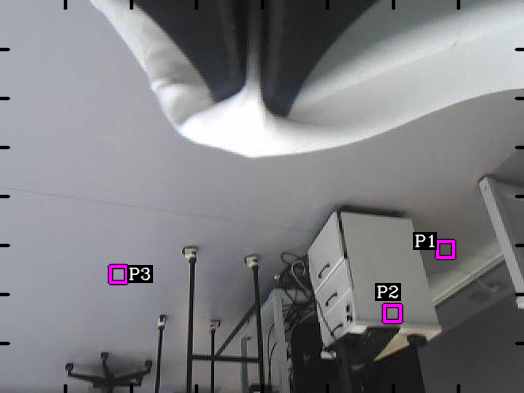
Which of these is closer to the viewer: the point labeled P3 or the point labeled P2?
the point labeled P2
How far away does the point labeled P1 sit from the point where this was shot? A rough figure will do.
about 2.9 meters
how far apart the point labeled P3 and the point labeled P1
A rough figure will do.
about 1.9 meters
